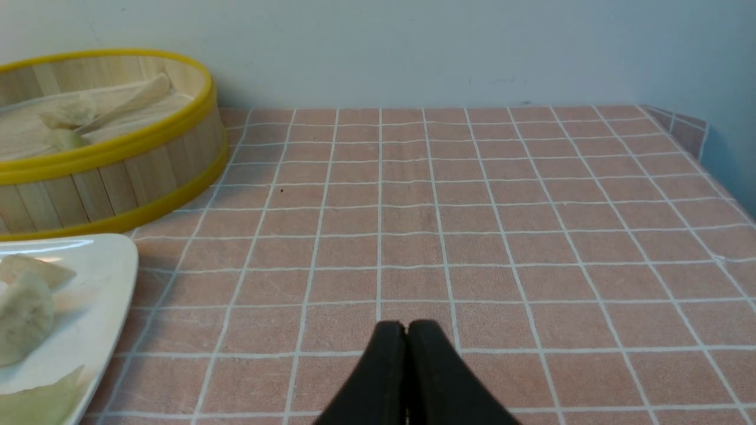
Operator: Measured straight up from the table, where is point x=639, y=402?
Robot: 0.0 inches
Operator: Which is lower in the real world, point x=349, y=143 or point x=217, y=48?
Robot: point x=349, y=143
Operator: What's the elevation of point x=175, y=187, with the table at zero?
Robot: 0.7 inches
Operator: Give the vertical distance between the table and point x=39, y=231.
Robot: 0.6 inches
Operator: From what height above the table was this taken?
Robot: 9.7 inches
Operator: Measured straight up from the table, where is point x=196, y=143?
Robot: 1.6 inches
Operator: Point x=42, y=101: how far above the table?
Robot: 1.2 inches
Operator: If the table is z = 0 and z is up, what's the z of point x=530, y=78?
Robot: 1.2 inches
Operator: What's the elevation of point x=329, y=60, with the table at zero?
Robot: 2.1 inches
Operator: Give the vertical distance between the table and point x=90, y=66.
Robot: 2.2 inches
